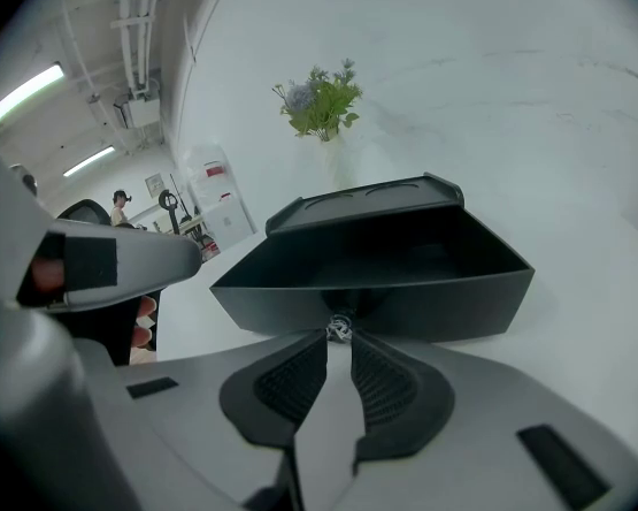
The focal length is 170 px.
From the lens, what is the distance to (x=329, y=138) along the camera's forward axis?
319 millimetres

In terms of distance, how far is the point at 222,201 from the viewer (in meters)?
1.202

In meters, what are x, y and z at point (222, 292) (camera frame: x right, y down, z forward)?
(-0.089, 0.035, 0.151)

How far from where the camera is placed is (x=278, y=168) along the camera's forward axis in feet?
2.472

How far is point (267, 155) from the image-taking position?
2.505 feet

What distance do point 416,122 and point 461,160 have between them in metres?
0.135

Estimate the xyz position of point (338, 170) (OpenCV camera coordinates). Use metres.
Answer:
(0.039, -0.180, 0.344)

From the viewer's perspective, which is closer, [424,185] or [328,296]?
[328,296]

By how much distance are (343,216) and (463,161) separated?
0.338 m

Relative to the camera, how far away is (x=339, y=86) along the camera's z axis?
23.7 cm

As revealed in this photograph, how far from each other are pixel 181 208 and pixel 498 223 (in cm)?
484.7

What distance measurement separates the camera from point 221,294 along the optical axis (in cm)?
15.3

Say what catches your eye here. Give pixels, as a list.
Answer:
- small knob (337,329)

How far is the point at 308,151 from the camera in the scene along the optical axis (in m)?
0.575

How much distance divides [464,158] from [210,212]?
141.0cm

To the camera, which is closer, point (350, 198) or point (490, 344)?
point (490, 344)

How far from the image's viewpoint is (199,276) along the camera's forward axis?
14.80 inches

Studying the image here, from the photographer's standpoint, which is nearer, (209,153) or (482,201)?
(482,201)
